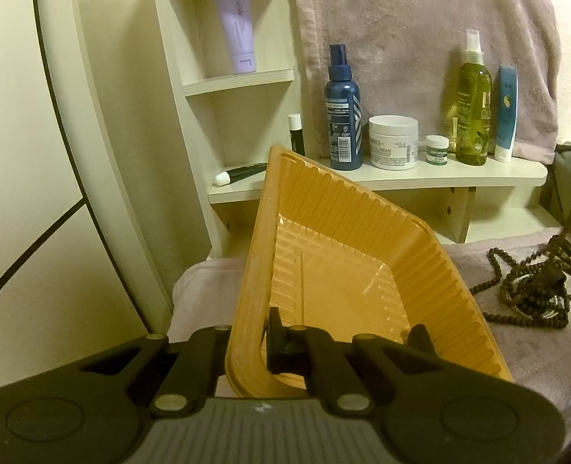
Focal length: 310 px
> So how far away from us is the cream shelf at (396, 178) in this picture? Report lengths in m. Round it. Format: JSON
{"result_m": 0.35}
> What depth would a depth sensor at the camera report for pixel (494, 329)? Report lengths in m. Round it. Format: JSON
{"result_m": 0.25}
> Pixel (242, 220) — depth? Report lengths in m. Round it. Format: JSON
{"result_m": 0.45}
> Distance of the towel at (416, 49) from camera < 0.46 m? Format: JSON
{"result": true}
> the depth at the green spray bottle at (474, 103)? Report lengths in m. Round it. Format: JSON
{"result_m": 0.32}
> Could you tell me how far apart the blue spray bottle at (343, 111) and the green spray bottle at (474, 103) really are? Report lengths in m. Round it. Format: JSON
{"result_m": 0.18}
